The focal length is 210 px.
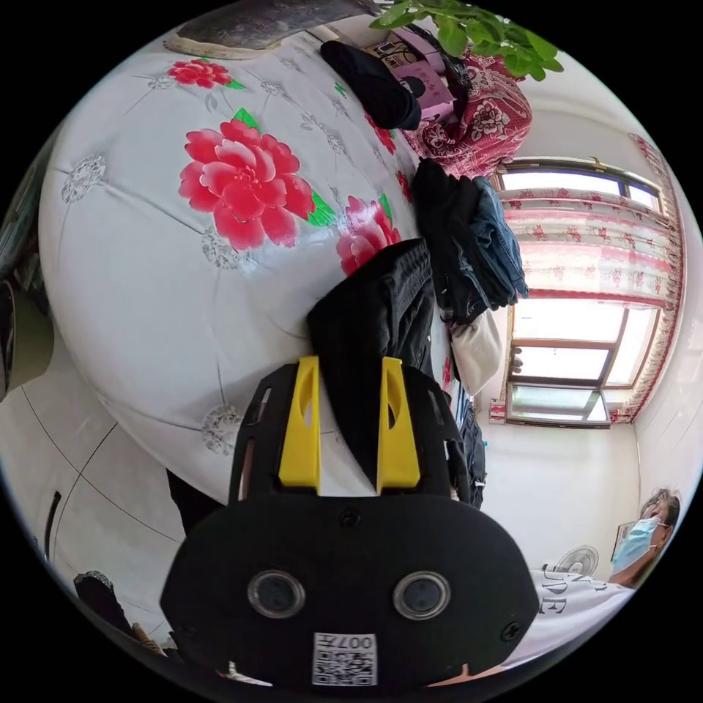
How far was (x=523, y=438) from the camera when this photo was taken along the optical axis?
6.196ft

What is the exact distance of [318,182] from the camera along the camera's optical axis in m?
0.164

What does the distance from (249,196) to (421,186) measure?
1.426 feet

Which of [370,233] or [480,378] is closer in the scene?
[370,233]

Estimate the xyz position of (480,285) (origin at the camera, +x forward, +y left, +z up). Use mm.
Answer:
(457, -326, 185)

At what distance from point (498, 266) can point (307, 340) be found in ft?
1.654

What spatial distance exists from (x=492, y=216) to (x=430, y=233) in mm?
145

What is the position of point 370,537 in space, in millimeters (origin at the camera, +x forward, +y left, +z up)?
(41, -4, -47)

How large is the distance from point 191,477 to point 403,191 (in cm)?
53.3

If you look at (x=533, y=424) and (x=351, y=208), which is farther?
(x=533, y=424)

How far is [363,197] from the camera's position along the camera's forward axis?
0.750 feet

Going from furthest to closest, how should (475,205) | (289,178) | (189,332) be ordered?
1. (475,205)
2. (289,178)
3. (189,332)

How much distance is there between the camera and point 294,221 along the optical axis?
0.146m

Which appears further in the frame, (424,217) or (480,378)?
(480,378)

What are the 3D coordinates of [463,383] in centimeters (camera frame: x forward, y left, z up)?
(73.0, -42.3, -10.3)

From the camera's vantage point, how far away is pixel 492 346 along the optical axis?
689 millimetres

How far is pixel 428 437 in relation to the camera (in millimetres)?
75

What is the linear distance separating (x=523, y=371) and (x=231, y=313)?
3.124 m

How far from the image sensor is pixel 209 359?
0.100 m

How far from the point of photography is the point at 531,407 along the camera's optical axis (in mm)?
2096

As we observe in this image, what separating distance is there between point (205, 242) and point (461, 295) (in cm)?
54.2

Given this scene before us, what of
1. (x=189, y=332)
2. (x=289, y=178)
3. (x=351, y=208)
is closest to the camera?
(x=189, y=332)

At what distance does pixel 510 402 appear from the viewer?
6.923ft
